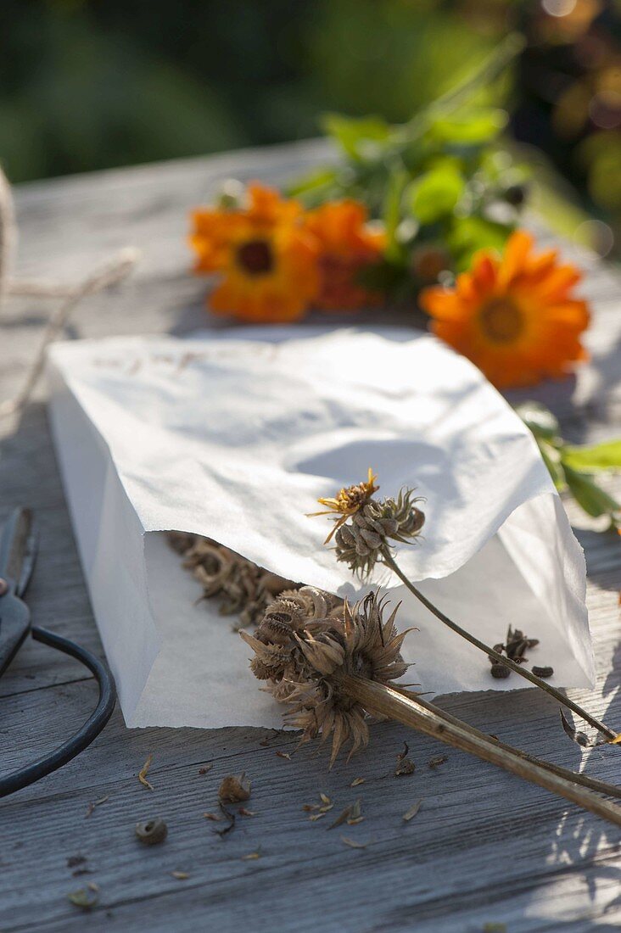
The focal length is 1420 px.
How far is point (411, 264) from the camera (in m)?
0.46
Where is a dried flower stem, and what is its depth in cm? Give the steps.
Position in the image: (496, 653)
Endpoints: (382, 558), (612, 739)
Apparent size = √((612 − 382)² + (739 − 558)²) = 293 px
Actual size ≈ 5.8 cm
Distance = focal length × actual size / apparent size = 1420 × 5.8 / 293 = 28.1 cm
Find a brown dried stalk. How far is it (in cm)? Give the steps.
Position in the image: (406, 526)
Endpoints: (331, 498), (611, 742)
Apparent size = √((611 − 331)² + (742 − 498)²) = 371 px
Actual size ≈ 7.4 cm
Distance = focal length × actual size / apparent size = 1420 × 7.4 / 371 = 28.3 cm
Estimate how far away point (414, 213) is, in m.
0.47
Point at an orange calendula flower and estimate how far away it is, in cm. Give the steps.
Position in the image: (512, 315)
Endpoints: (421, 292), (584, 329)
Apparent size = √((584 − 421)² + (329 − 292)²) = 167 px
Actual size ≈ 4.9 cm
Distance = focal length × actual size / apparent size = 1420 × 4.9 / 167 = 41.7 cm
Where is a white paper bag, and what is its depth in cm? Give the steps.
Position in the image: (265, 484)
Endpoints: (59, 462), (579, 548)
Apparent size = √((579 − 59)² + (548 − 462)²) = 527 px
Actual size ≈ 12.0 cm
Distance = focal length × actual size / apparent size = 1420 × 12.0 / 527 = 32.3 cm
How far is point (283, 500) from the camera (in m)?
0.31
